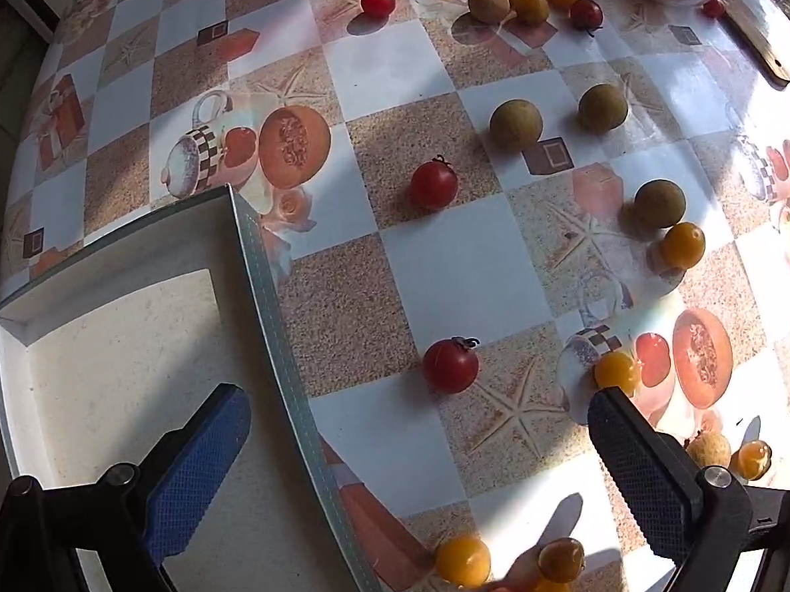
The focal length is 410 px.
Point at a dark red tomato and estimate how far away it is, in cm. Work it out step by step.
Location: (451, 366)
Opposite edges: (422, 365), (478, 365)
Size in the image = 478 - 422 = 56 px
True size ≈ 2.3 cm
Distance = focal length × true size / size in the image = 410 × 2.3 / 56 = 16.8 cm
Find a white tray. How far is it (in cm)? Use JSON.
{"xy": [111, 348], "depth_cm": 18.3}
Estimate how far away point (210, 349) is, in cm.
18.2
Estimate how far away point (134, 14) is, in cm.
25.7
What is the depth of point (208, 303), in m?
0.188
